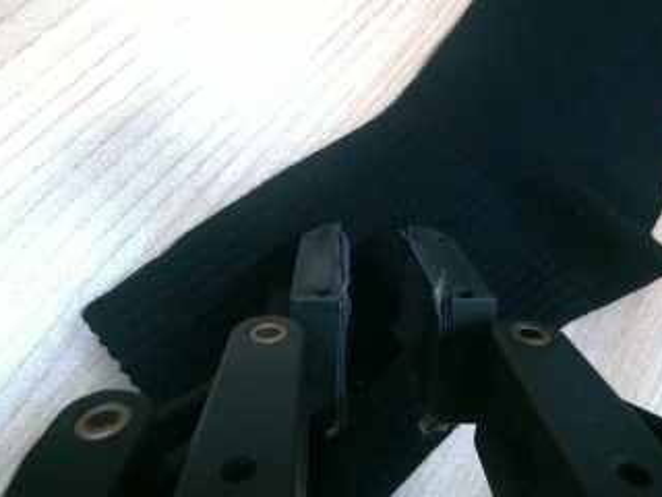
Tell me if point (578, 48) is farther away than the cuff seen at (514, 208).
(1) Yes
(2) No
(1) Yes
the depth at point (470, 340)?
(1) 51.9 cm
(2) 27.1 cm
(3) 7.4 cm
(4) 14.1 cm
(3) 7.4 cm
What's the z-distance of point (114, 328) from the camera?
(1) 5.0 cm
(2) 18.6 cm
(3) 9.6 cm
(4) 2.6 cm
(3) 9.6 cm
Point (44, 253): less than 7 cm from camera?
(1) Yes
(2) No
(2) No
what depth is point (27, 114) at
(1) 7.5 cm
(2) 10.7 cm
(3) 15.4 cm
(2) 10.7 cm
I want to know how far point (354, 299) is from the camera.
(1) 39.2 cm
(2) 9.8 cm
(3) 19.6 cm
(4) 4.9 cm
(2) 9.8 cm
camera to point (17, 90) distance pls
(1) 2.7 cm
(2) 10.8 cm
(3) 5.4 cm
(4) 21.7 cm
(2) 10.8 cm
